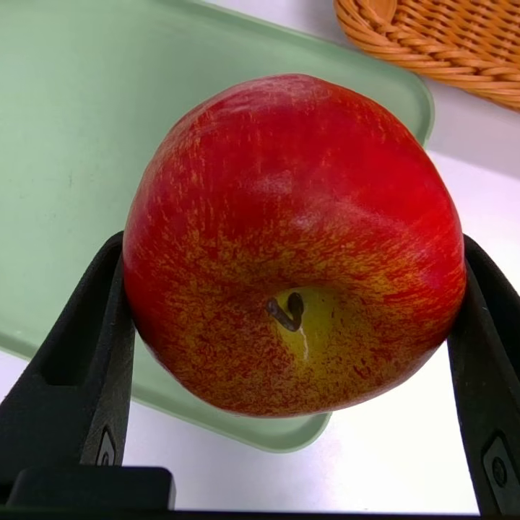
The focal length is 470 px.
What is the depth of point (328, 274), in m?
0.082
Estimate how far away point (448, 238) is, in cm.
8.6
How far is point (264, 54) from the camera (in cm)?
32.1
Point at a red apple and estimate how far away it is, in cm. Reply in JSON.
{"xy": [294, 245], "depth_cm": 7.8}
